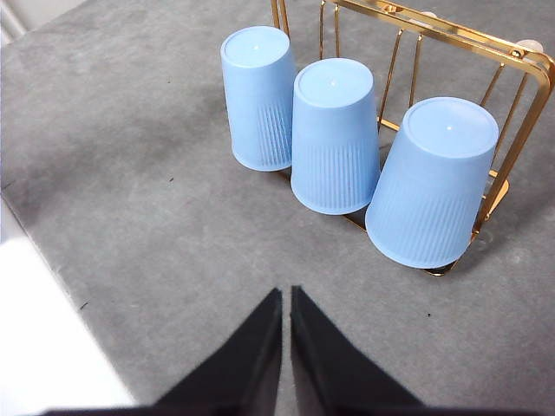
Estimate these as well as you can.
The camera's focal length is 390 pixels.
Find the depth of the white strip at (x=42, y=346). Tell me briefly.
Approximately 35.7 centimeters.
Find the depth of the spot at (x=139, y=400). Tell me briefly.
Approximately 31.8 centimeters.
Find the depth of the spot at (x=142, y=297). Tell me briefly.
Approximately 36.9 centimeters.
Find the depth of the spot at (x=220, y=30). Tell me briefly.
Approximately 60.3 centimeters.
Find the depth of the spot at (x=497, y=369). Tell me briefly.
Approximately 29.3 centimeters.
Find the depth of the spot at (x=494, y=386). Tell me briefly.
Approximately 28.7 centimeters.
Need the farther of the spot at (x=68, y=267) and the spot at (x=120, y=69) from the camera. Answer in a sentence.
The spot at (x=120, y=69) is farther.
